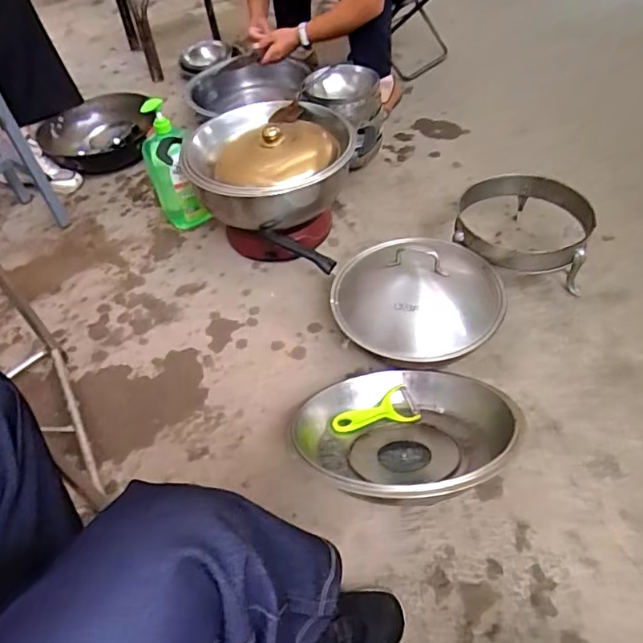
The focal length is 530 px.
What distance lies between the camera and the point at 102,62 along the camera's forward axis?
211.9 centimetres

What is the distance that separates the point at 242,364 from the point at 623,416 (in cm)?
66.4

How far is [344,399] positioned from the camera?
89.9 centimetres

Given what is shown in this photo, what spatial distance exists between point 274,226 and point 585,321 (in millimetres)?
636

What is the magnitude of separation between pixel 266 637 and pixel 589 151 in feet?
4.738

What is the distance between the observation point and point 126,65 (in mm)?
2066

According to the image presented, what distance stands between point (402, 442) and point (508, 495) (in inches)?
6.72

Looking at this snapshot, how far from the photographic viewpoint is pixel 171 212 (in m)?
1.317

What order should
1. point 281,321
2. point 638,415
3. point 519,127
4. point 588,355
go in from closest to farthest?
point 638,415, point 588,355, point 281,321, point 519,127

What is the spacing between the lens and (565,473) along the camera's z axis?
80.2 cm

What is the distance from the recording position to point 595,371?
0.933 m

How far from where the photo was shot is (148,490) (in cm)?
32.2

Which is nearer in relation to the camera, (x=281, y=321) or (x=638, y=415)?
(x=638, y=415)

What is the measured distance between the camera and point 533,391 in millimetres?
910

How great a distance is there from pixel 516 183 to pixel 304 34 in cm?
75.8

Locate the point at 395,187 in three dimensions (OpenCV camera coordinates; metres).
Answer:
(0.192, -0.348, 1.364)

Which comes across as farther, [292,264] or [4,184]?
[4,184]

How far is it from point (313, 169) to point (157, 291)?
0.435 m

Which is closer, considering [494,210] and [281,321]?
[281,321]

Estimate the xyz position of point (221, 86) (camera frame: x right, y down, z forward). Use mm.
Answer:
(-319, -750, 1685)

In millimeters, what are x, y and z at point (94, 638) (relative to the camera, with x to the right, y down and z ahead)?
(-111, 154, 256)

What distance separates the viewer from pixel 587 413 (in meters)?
0.879

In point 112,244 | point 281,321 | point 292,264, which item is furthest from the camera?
point 112,244
